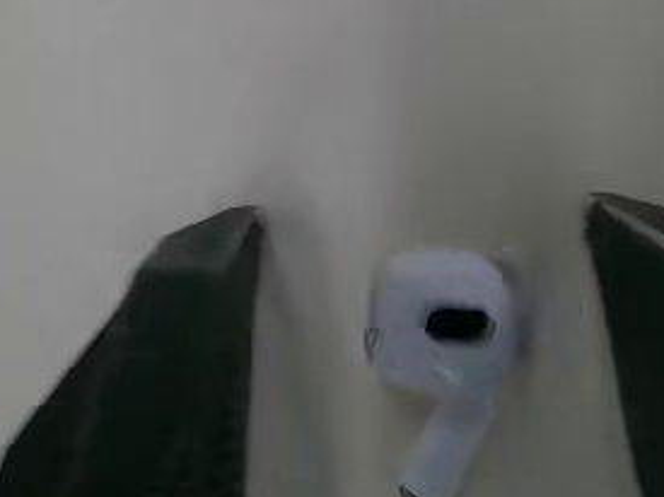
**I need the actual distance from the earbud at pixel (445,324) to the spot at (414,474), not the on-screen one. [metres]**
0.017 meters

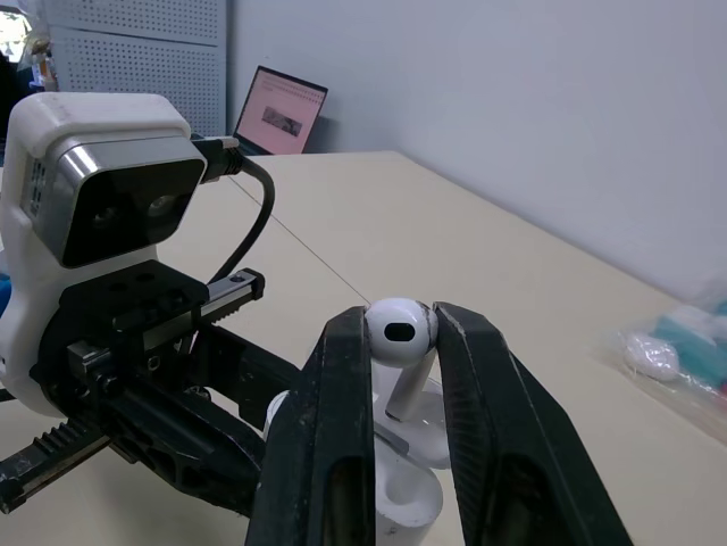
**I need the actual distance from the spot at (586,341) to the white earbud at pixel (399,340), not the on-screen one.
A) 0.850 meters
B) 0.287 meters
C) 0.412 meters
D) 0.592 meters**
C)

